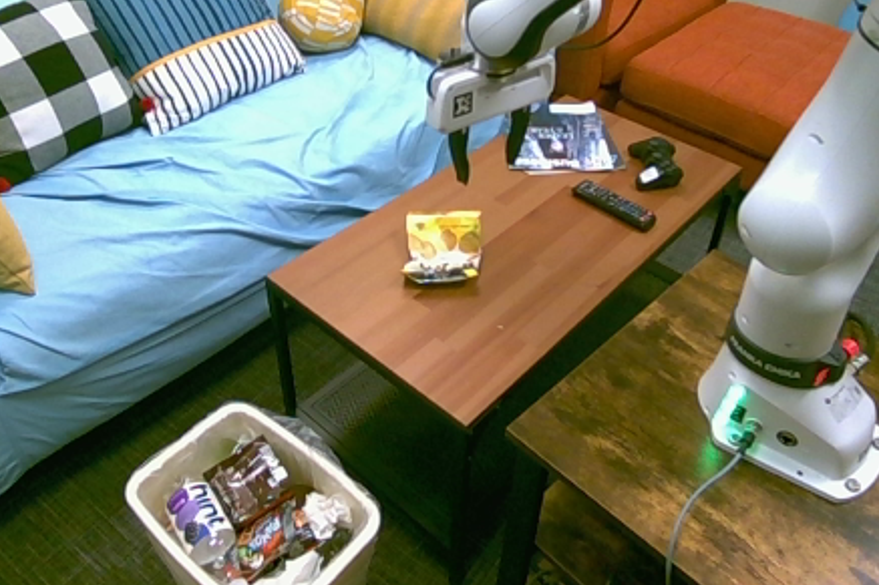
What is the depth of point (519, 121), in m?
1.124
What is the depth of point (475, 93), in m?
1.039
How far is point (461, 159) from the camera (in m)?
1.105
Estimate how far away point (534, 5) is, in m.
0.831
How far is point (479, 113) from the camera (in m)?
1.056
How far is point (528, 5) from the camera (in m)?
0.835
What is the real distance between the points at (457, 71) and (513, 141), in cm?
17.9
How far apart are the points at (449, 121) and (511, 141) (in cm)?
15.7
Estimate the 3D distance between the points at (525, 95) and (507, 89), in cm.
3.9
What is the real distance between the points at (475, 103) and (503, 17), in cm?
20.6
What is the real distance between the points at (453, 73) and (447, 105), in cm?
4.1
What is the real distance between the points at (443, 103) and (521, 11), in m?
0.205
